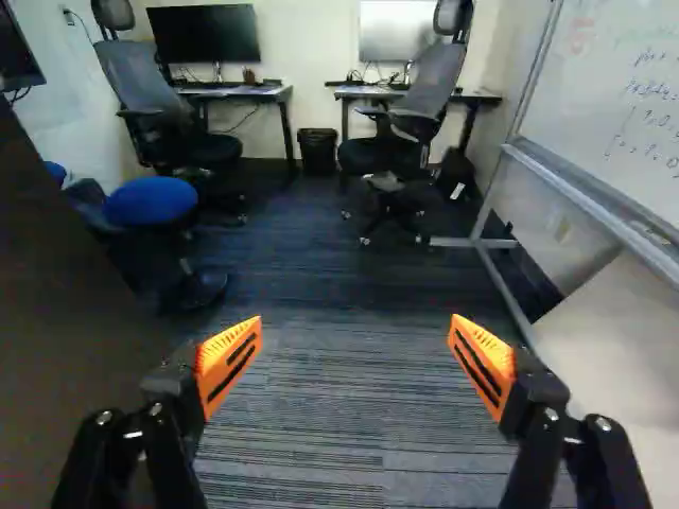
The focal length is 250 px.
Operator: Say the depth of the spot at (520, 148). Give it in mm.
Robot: Depth: 1124 millimeters.
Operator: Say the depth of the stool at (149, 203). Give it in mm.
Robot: Depth: 929 millimeters.
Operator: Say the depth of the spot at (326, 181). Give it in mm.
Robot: Depth: 2459 millimeters.
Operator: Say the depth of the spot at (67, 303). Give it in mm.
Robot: Depth: 441 millimeters.
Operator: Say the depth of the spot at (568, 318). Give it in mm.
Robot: Depth: 1000 millimeters.
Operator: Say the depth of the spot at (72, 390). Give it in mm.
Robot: Depth: 441 millimeters.
